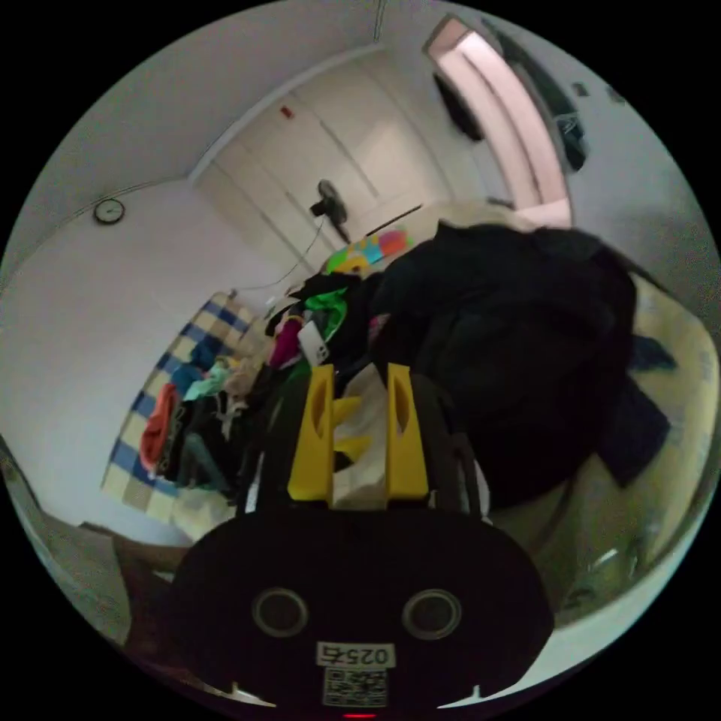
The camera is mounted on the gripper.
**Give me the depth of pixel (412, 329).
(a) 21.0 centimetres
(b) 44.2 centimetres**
(b) 44.2 centimetres

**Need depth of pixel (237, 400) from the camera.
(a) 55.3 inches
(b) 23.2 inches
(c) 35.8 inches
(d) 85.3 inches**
(b) 23.2 inches

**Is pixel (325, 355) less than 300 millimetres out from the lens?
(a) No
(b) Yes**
(a) No

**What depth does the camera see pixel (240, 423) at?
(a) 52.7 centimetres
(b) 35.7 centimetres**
(a) 52.7 centimetres

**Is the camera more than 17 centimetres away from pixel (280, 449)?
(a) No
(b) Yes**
(a) No

